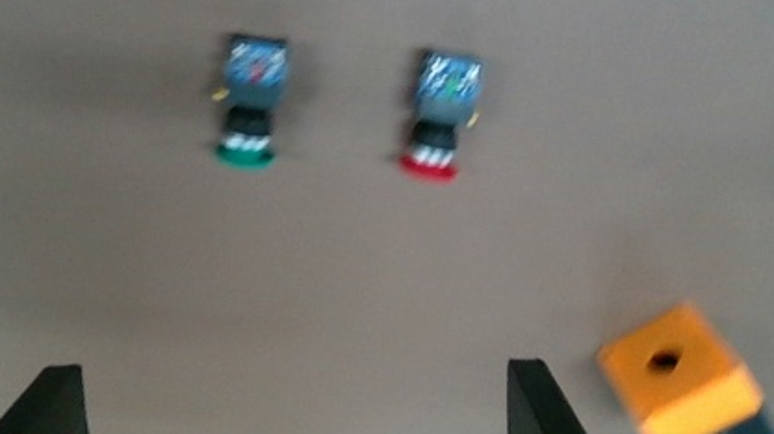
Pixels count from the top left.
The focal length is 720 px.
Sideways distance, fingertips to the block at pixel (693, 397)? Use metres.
About 0.230 meters right.
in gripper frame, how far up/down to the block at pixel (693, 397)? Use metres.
It's 0.149 meters down in the gripper's frame.
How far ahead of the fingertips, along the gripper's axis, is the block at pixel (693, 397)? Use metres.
Something like 0.260 meters.
